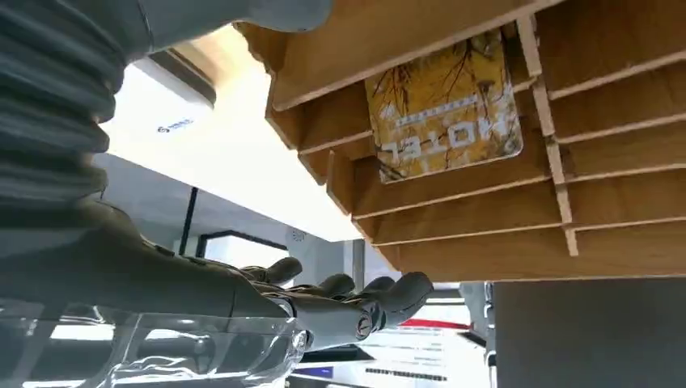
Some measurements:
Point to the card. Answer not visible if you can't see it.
x=446, y=109
